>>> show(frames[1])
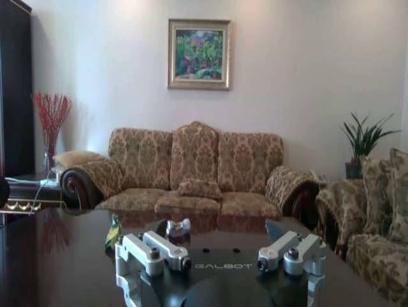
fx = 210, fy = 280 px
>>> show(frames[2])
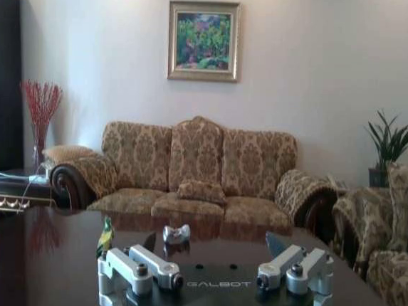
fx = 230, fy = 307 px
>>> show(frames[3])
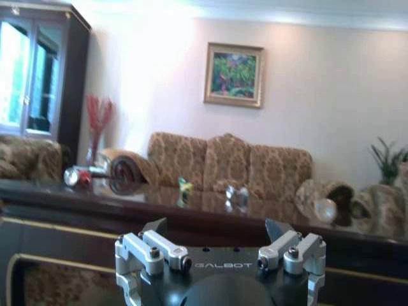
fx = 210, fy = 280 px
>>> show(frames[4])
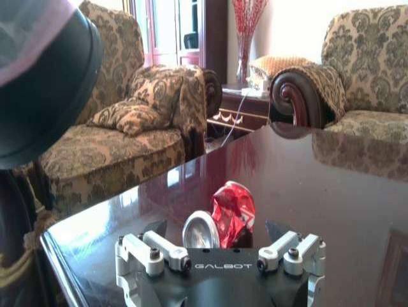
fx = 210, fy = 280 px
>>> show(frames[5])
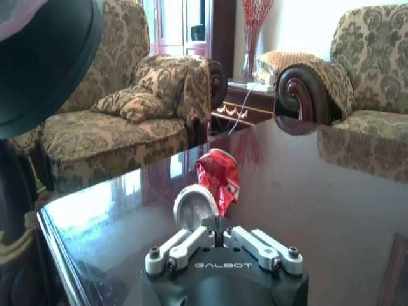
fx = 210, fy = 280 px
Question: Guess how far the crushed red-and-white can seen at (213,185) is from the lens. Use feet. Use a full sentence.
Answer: The camera sees the crushed red-and-white can seen at (213,185) at a depth of 0.8 feet.

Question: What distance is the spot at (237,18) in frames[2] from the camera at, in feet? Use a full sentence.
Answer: Seen from the camera, the spot at (237,18) in frames[2] lies at a depth of 8.4 feet.

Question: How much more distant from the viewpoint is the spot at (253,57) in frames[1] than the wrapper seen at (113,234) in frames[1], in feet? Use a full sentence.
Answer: The spot at (253,57) in frames[1] is more remote from the camera than the wrapper seen at (113,234) in frames[1] by 5.5 feet.

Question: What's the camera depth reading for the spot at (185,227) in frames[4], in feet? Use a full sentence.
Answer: The picture puts the spot at (185,227) in frames[4] at a depth of 0.8 feet.

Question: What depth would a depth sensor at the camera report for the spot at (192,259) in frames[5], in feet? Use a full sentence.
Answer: The spot at (192,259) in frames[5] is at a depth of 0.4 feet.

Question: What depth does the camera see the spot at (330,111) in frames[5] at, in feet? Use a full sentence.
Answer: Looking through the camera, the spot at (330,111) in frames[5] is about 3.8 feet away.

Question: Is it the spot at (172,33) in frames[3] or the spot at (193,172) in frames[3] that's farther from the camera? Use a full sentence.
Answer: Depth comparison of the spot at (172,33) in frames[3] and the spot at (193,172) in frames[3]: the farther is the spot at (172,33) in frames[3].

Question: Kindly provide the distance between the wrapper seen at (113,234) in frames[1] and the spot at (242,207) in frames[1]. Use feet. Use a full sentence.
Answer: The estimated distance from the spot at (242,207) in frames[1] to the wrapper seen at (113,234) in frames[1] is 3.7 feet.

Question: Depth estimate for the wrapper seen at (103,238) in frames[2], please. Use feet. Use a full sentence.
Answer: The camera's distance to the wrapper seen at (103,238) in frames[2] comes out to 3.1 feet.

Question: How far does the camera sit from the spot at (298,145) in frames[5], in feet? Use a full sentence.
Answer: In camera coordinates, the spot at (298,145) in frames[5] has a depth of 1.9 feet.

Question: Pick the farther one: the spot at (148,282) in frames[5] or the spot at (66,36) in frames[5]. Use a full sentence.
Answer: Comparing the spot at (66,36) in frames[5] and the spot at (148,282) in frames[5], the more distant object is the spot at (66,36) in frames[5].

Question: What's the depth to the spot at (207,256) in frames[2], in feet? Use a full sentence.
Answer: The range from the camera to the spot at (207,256) in frames[2] is 3.1 feet.

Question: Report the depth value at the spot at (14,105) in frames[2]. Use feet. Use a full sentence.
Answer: The estimated depth of the spot at (14,105) in frames[2] from the camera is 8.6 feet.

